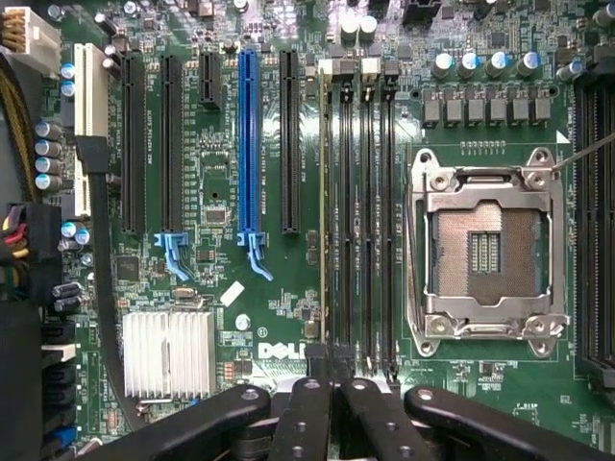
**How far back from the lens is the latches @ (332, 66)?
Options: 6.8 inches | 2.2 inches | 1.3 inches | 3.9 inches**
6.8 inches

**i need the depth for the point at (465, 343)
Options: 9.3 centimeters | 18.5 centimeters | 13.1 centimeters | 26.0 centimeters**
18.5 centimeters

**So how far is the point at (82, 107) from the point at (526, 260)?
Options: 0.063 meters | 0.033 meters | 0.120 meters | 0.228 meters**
0.228 meters

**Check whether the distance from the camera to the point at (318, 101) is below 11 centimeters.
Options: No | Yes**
No

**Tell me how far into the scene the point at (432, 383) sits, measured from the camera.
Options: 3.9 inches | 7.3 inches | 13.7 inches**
7.3 inches

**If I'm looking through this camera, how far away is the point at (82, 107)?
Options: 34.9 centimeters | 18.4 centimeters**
18.4 centimeters

